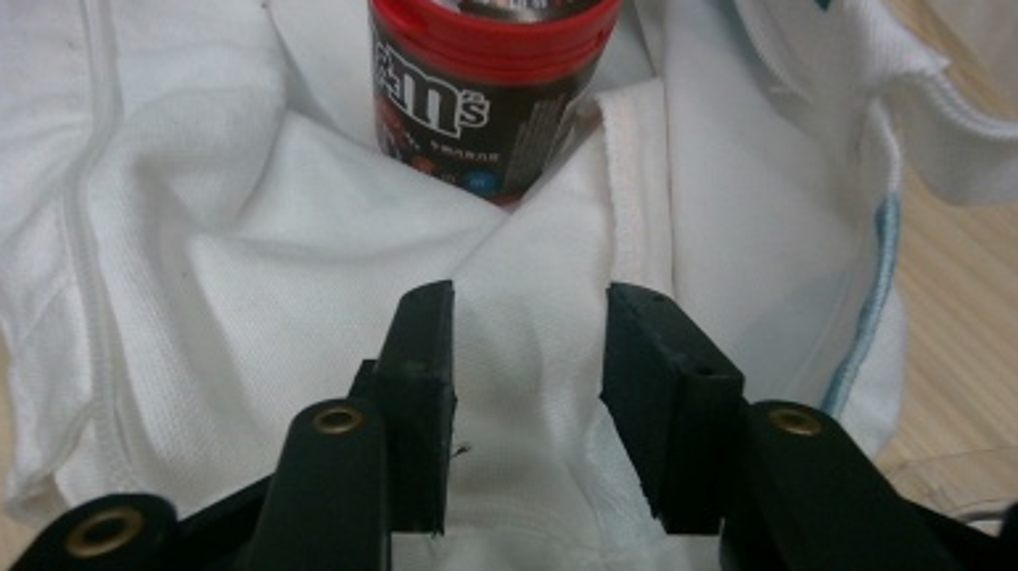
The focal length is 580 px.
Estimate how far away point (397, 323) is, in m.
0.082
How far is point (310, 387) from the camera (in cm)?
11.1
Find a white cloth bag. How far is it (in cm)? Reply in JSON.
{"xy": [207, 236], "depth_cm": 12.6}
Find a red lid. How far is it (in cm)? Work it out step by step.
Location: (487, 48)
Edges: (382, 30), (609, 30)
Apparent size = 609 - 382 = 227 px
Actual size ≈ 5.3 cm
Depth = focal length * actual size / apparent size = 580 * 5.3 / 227 = 13.5 cm
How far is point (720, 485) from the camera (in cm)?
7.5
